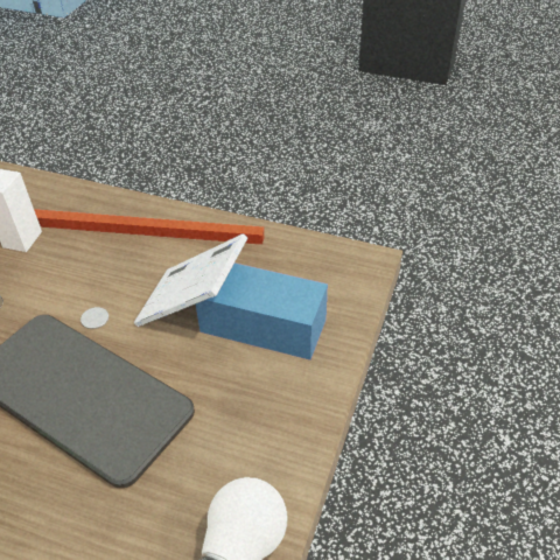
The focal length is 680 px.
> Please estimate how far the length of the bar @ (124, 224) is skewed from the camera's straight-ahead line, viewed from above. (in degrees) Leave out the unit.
81
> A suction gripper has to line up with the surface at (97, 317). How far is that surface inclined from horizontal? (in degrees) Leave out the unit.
1
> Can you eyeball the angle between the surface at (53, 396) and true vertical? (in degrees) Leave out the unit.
90
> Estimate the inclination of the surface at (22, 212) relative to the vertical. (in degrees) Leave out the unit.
0
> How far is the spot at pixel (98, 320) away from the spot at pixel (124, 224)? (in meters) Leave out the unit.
0.098
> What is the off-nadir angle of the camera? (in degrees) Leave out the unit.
44
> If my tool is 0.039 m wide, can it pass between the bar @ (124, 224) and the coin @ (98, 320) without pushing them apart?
Yes.
